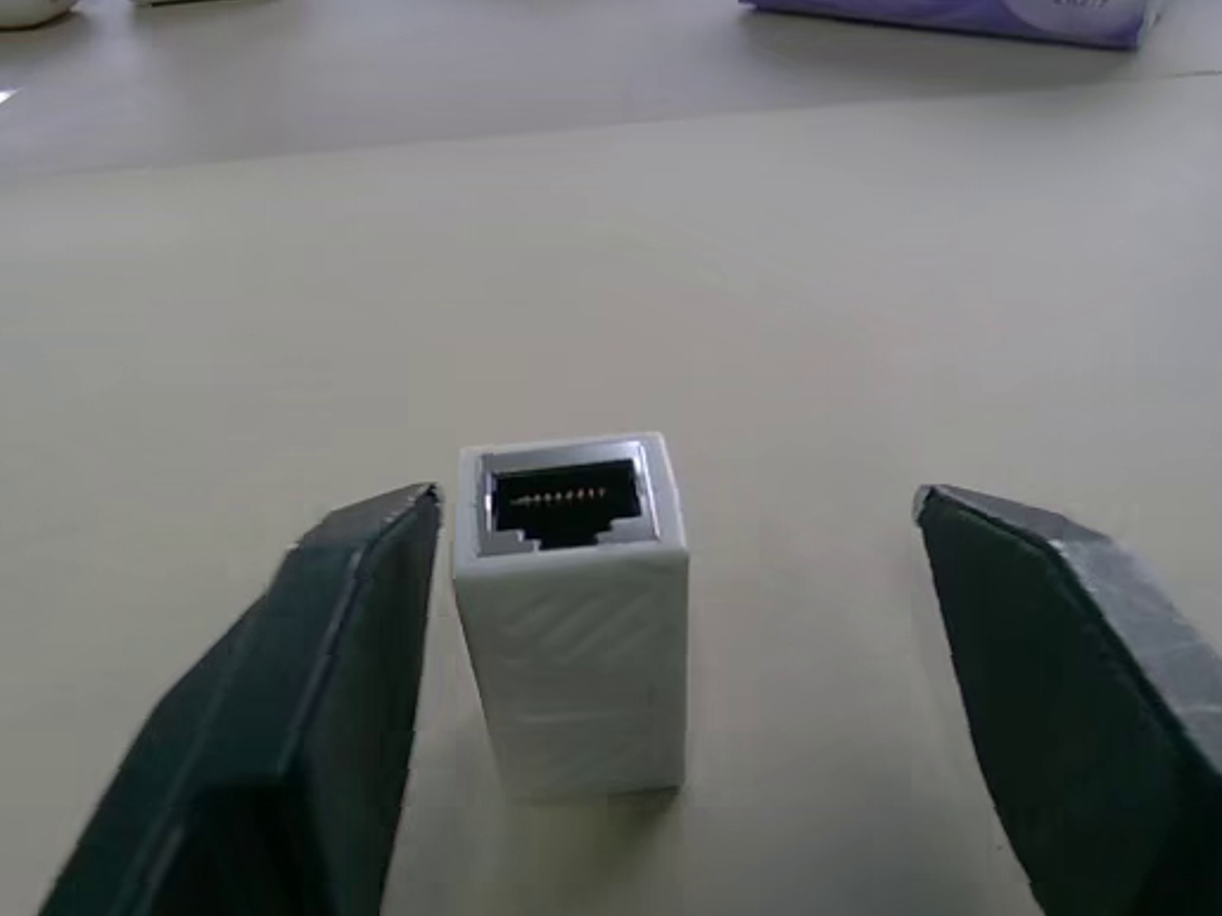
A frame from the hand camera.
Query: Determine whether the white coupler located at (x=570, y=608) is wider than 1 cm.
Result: yes
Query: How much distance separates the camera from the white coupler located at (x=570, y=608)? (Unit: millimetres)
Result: It's about 92 mm away.
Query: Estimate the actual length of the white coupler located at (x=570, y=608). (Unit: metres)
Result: 0.039 m.
